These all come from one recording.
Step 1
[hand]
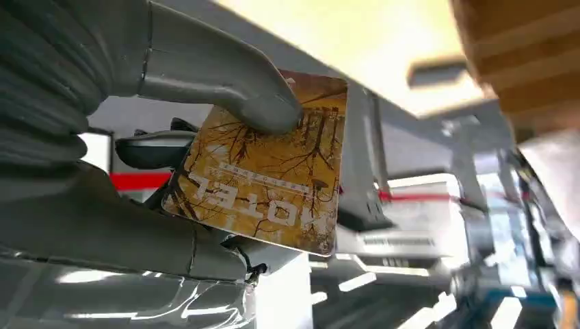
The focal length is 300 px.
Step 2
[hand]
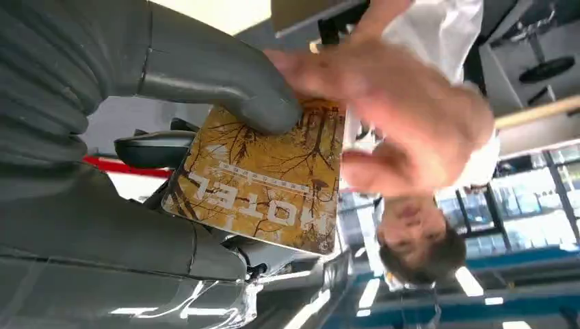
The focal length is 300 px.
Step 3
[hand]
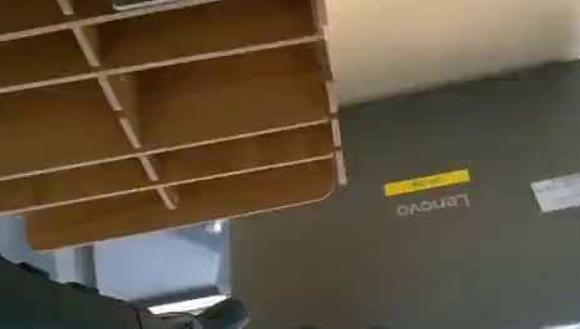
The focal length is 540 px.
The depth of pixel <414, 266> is 17 inches.
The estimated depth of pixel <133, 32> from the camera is 10 inches.
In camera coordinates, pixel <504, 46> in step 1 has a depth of 6 inches.
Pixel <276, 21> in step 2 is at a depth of 10 inches.
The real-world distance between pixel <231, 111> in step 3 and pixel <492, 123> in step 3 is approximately 12 inches.
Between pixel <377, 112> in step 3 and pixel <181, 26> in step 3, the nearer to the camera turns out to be pixel <181, 26> in step 3.
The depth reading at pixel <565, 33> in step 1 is 6 inches.
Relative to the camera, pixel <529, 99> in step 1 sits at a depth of 7 inches.
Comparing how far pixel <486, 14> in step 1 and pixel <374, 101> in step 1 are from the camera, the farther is pixel <374, 101> in step 1.
